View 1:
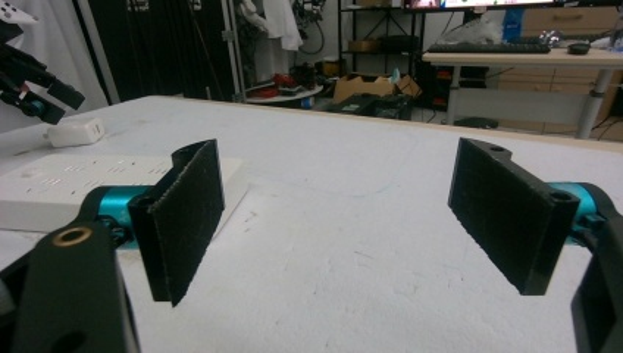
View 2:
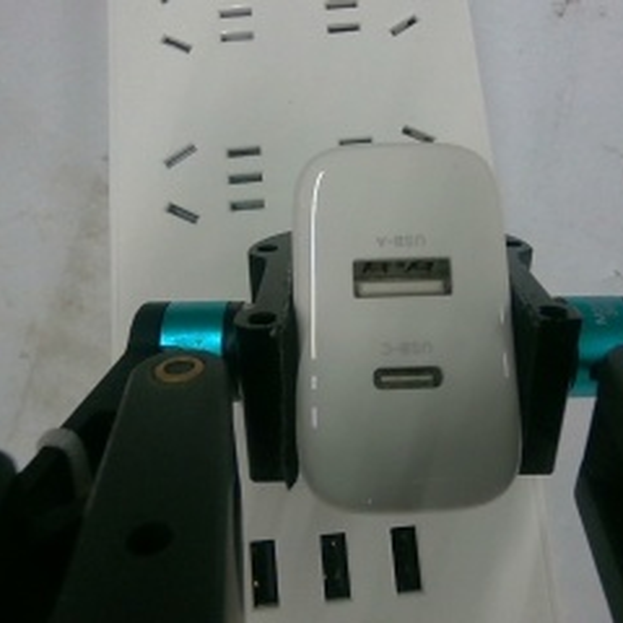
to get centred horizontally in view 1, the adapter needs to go right.
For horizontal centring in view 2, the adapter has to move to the left.
